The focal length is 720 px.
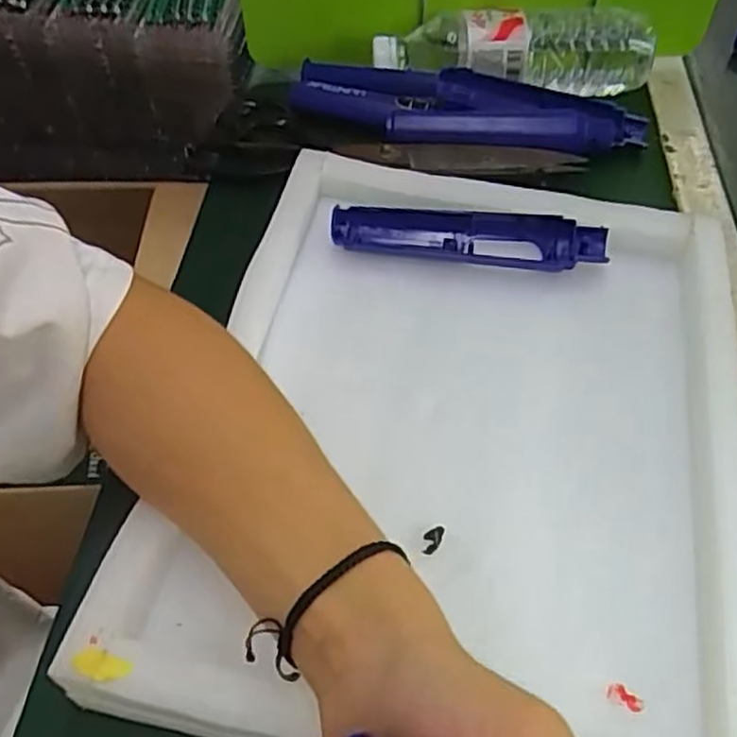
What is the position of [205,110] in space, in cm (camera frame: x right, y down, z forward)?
(-19.3, -30.9, 87.5)

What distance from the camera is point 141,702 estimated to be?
282mm

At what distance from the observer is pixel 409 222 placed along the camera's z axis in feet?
1.530

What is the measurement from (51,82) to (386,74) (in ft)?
1.707

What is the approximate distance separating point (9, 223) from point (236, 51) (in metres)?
0.595

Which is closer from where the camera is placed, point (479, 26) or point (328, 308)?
point (328, 308)

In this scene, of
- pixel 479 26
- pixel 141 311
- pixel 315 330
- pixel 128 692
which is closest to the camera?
pixel 128 692

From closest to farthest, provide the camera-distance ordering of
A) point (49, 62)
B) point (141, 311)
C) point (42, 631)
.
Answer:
1. point (141, 311)
2. point (42, 631)
3. point (49, 62)

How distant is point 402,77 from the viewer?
1.892 feet

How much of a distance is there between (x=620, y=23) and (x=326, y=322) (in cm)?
36.9

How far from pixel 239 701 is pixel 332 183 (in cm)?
32.4

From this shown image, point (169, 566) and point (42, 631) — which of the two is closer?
point (169, 566)

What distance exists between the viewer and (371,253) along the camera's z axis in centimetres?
46.6

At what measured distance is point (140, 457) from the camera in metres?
0.315

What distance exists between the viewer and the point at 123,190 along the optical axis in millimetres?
947

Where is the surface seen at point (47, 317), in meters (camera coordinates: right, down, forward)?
(-0.136, -0.021, 0.313)

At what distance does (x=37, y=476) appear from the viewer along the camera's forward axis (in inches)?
15.02

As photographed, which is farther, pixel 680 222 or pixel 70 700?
pixel 680 222

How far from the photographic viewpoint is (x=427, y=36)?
1.926 feet

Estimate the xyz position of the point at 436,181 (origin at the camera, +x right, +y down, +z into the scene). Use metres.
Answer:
(0.046, -0.125, 0.480)

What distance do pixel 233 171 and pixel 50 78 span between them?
0.492m

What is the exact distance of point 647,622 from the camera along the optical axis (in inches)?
12.73

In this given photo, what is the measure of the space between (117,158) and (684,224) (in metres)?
0.738
